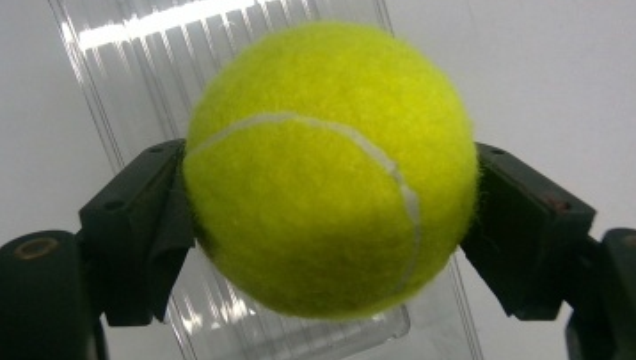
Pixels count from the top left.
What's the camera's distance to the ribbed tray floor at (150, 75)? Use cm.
Roughly 18.8 cm.
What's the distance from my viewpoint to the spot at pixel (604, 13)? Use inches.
Estimated at 8.7 in.
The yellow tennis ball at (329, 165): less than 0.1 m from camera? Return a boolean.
true
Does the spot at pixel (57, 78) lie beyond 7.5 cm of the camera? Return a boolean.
true
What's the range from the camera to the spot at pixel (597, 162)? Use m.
Roughly 0.228 m.
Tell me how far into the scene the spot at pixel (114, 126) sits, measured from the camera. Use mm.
Somewhere near 186 mm.
